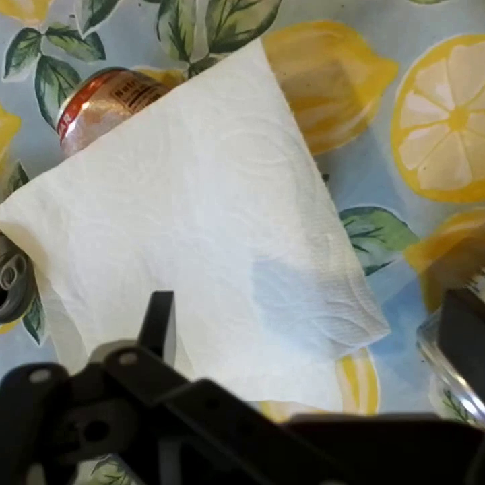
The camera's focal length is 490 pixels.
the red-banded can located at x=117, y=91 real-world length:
52mm
